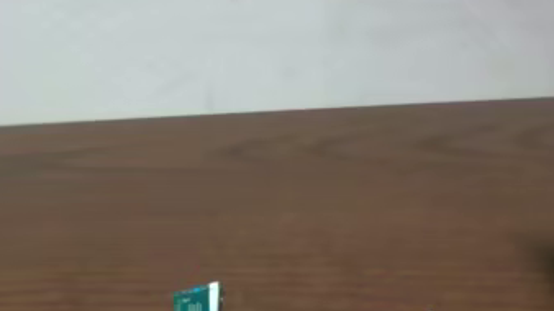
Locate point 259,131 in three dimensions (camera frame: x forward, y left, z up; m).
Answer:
(0.579, 0.020, 0.025)

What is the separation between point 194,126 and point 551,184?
357 mm

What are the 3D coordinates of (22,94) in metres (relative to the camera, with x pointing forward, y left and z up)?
(0.598, 0.290, 0.070)

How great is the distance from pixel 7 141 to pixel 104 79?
128mm

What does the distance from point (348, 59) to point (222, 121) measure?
0.509 feet

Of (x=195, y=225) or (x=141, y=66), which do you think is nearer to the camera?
(x=195, y=225)

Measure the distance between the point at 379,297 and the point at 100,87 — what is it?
40.4 cm

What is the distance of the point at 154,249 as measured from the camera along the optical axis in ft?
1.31

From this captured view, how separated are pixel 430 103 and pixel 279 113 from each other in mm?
174

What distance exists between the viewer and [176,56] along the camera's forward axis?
23.06 inches

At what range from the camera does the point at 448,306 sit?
337mm

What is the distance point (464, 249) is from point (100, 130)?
40.5 cm

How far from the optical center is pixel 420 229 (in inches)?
16.20

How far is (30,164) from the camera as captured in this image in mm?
529

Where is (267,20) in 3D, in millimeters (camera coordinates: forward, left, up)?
(571, 11, 141)

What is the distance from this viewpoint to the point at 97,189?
481 millimetres

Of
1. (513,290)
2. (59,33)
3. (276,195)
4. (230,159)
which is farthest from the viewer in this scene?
(59,33)

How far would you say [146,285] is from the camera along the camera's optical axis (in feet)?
1.19

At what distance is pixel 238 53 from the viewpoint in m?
0.59

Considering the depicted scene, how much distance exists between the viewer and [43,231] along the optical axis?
0.42 meters

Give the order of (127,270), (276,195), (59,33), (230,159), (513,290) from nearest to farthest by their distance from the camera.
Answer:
(513,290) < (127,270) < (276,195) < (230,159) < (59,33)

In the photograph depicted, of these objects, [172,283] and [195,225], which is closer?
[172,283]

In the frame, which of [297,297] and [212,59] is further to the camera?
[212,59]
